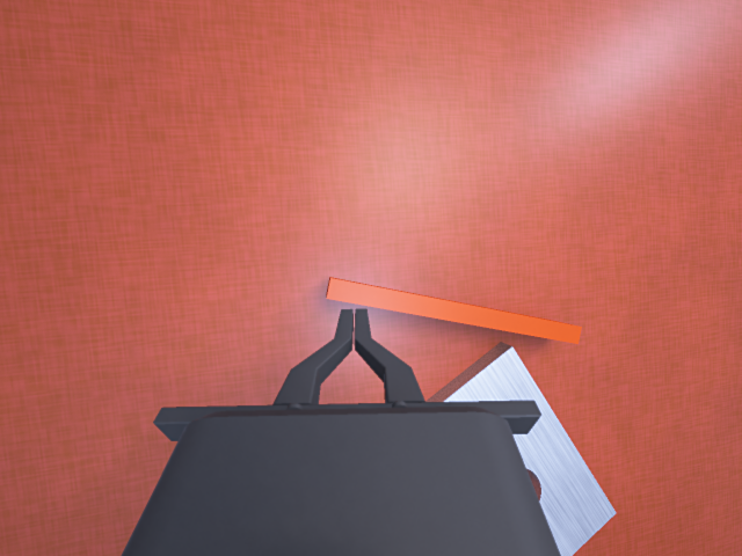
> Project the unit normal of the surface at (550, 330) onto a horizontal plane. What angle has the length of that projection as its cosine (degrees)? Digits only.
90
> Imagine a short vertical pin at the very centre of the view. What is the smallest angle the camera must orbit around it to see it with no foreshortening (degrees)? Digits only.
80
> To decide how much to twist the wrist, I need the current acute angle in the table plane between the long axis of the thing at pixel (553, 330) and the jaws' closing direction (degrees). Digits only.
12
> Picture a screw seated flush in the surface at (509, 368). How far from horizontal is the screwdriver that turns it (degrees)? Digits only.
90
